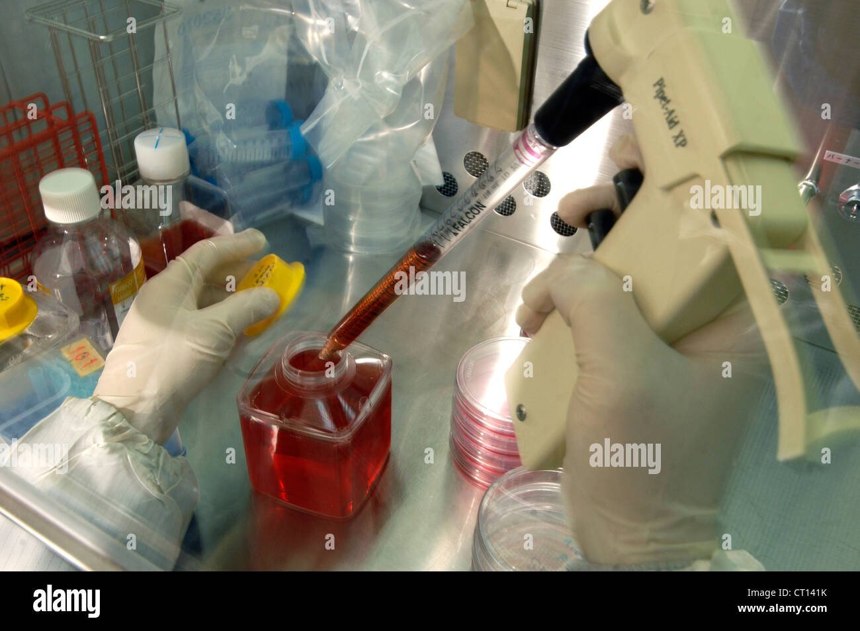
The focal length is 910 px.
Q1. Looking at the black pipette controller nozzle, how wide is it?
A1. 25 mm

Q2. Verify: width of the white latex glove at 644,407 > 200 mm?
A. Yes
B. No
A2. B

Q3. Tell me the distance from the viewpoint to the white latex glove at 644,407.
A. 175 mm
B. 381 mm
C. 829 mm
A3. B

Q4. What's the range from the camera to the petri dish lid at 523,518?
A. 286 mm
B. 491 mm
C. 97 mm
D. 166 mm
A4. B

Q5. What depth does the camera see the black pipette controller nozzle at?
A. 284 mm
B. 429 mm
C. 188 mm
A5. B

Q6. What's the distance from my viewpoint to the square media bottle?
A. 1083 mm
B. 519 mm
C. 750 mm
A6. B

